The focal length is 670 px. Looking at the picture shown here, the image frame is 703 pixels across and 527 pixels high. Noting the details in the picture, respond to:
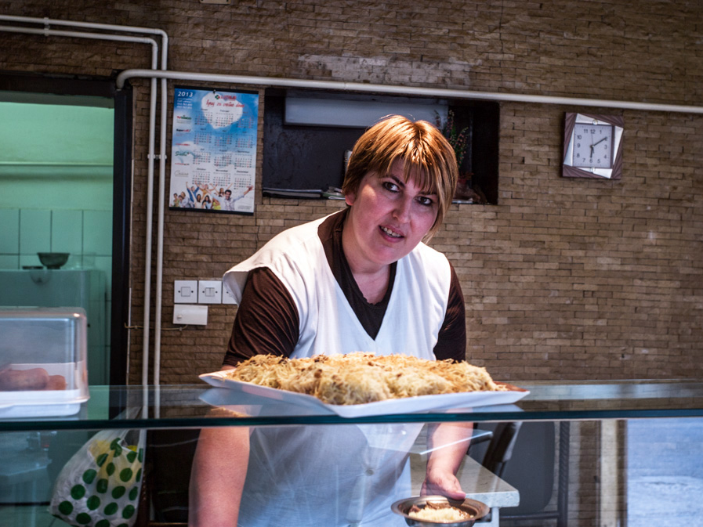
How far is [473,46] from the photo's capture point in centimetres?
390

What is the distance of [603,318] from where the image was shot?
13.1 feet

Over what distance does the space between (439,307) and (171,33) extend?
8.92 feet

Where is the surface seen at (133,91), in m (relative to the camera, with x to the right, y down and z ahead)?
(-1.18, -0.94, 3.66)

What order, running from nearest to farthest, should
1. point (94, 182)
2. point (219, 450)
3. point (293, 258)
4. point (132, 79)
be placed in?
point (219, 450) < point (293, 258) < point (132, 79) < point (94, 182)

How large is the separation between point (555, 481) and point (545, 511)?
2.6 inches

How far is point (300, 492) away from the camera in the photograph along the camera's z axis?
3.54 feet

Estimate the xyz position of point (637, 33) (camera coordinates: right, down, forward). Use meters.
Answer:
(1.74, -1.40, 4.03)

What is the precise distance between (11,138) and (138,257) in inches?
94.4

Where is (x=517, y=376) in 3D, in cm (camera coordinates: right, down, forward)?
(99, 67, 394)

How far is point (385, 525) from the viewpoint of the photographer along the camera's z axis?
109 centimetres

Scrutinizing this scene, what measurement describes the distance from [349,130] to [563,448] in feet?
10.5

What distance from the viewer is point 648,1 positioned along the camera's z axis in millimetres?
4028

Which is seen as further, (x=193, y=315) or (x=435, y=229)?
(x=193, y=315)

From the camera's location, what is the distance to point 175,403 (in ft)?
3.44

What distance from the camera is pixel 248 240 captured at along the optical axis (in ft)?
12.3

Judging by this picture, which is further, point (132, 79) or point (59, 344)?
point (132, 79)

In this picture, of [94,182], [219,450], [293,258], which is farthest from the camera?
[94,182]

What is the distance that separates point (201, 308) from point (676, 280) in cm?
285

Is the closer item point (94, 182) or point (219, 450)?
point (219, 450)

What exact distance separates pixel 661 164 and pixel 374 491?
364 cm

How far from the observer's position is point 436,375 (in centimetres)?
102

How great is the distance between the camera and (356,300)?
1.57m
